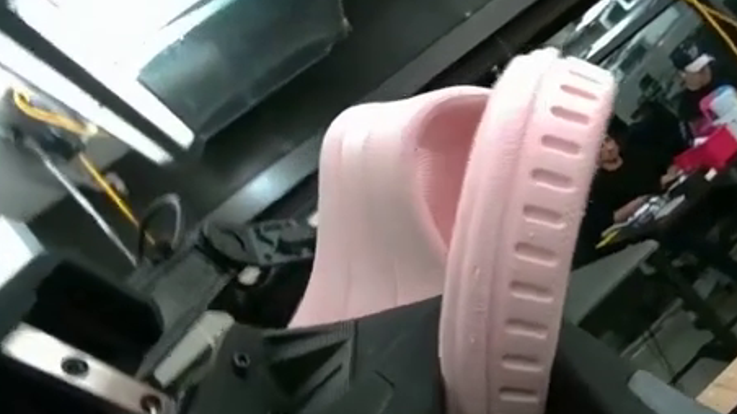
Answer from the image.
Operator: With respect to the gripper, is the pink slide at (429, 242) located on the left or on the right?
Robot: Left
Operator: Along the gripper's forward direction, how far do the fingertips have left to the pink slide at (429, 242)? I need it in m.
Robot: 0.028 m
